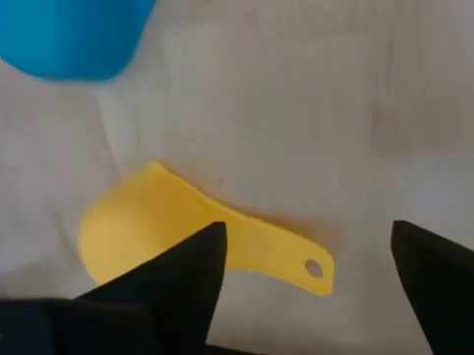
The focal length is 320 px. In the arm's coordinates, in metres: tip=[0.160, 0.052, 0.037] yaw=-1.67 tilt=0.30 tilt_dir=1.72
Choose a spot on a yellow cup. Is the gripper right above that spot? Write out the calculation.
Yellow cup: at (118, 237)
Spot straight below the gripper: (328, 180)
Gap right in the picture: about -0.087 m
Gap up in the picture: about -0.022 m
Picture right, in the arm's axes = (cos(yaw), sin(yaw)) = (cos(-1.67), sin(-1.67)) = (-0.099, -0.995)
Picture up, in the arm's axes = (-sin(yaw), cos(yaw)) = (0.995, -0.099)
Move = gap right * picture right + gap up * picture up = -0.087 * (-0.099, -0.995) + (-0.022) * (0.995, -0.099) = (-0.013, 0.089) m
Goal = tip + move = (0.160, 0.052) + (-0.013, 0.089) = (0.147, 0.141) m
Length of the move = sqrt((-0.013)^2 + 0.089^2) = 0.090 m
Lined up (within 0.02 m)? 0.090 >= 0.02, so no
